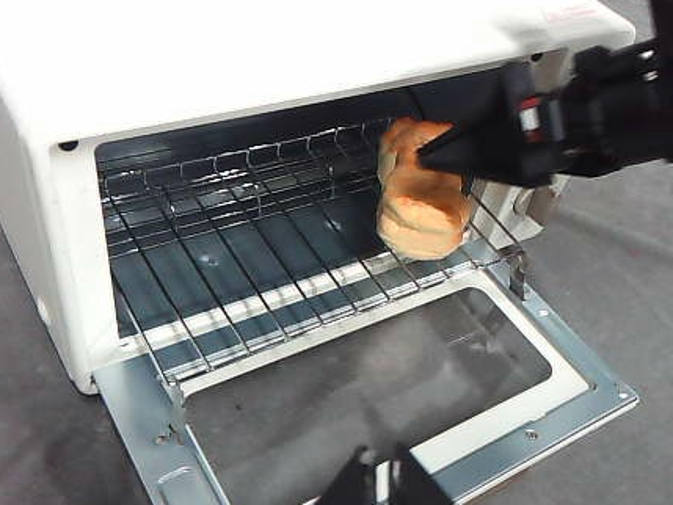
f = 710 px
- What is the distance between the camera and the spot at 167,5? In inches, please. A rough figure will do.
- 14 in.
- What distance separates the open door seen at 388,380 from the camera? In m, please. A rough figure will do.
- Its depth is about 0.47 m.
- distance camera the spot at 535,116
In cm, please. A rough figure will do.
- Depth: 36 cm.
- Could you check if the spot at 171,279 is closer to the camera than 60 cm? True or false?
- true
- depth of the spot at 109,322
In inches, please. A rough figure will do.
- Somewhere near 15 in.
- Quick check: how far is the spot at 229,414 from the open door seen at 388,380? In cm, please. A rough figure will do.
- Straight line: 11 cm.
